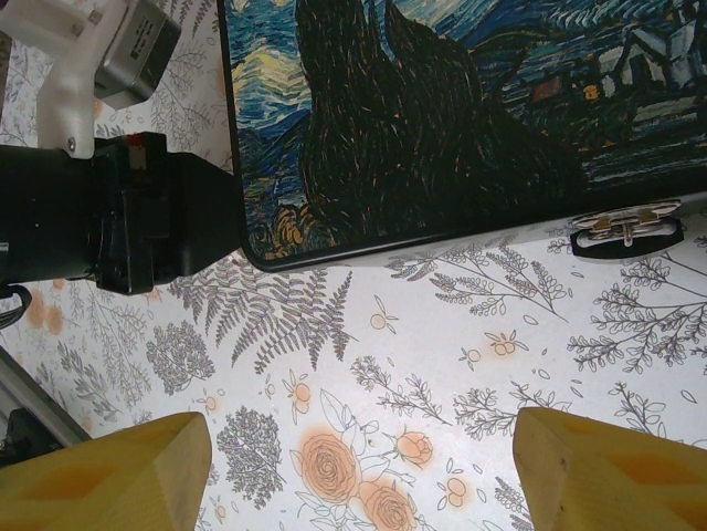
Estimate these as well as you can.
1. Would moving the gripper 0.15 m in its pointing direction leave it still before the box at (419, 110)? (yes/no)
no
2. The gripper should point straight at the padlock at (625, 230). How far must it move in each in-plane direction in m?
0.074 m right / 0.030 m up
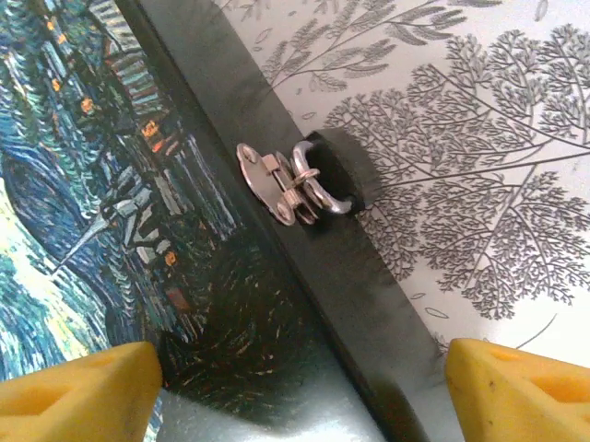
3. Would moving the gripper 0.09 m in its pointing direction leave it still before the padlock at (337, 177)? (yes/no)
no
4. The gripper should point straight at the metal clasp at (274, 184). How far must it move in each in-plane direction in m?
0.007 m left / 0.042 m up
